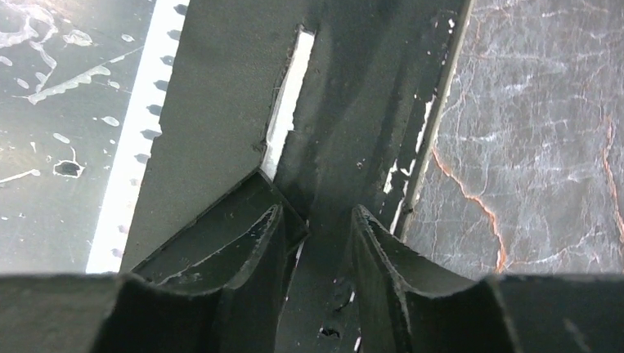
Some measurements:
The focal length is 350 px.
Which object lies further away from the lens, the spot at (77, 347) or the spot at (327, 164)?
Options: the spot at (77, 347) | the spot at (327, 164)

the spot at (327, 164)

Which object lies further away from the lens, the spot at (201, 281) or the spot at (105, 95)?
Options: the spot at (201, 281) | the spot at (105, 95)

the spot at (105, 95)

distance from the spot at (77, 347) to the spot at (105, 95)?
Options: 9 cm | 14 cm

14 cm

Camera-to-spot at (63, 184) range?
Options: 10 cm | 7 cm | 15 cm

15 cm

